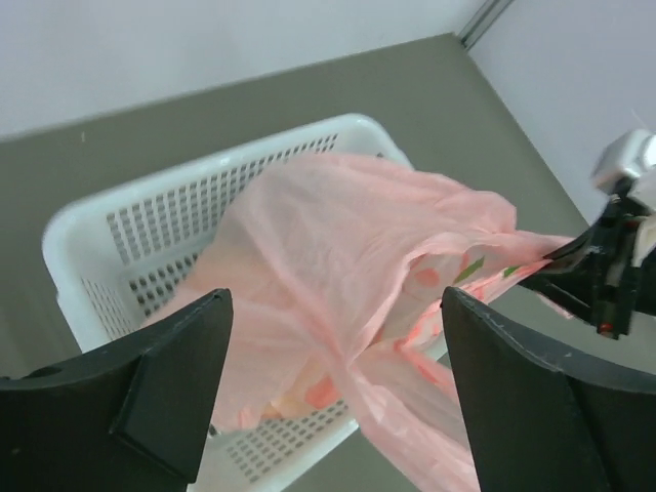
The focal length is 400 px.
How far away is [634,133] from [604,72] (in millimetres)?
527

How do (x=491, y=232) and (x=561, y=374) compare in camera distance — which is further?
(x=491, y=232)

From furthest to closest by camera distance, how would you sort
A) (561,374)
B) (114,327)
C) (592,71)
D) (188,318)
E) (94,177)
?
(592,71)
(94,177)
(114,327)
(188,318)
(561,374)

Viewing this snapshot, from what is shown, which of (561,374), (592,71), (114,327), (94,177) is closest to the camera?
(561,374)

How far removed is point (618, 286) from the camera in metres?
0.264

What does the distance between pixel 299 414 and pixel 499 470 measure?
0.960ft

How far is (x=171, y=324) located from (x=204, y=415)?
3.3cm

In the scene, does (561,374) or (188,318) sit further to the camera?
(188,318)

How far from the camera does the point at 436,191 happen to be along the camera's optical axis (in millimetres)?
365

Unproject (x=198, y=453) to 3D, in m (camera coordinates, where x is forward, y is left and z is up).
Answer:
(0.118, 0.038, -0.062)

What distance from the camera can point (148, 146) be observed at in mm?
457

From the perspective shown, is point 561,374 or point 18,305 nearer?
point 561,374

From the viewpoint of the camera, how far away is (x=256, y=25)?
0.464 m

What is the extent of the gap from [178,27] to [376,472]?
1.655 ft

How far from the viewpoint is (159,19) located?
386 mm

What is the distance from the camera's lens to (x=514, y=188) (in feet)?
2.202

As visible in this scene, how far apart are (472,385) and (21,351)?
0.390m

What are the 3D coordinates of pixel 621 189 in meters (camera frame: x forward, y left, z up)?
(0.234, -0.174, 0.031)

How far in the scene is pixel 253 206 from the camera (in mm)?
357

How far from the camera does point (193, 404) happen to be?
4.44 inches

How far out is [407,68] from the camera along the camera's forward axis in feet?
2.221

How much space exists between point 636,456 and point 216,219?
408 millimetres

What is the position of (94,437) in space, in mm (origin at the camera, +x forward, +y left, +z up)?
(72, 41, -35)
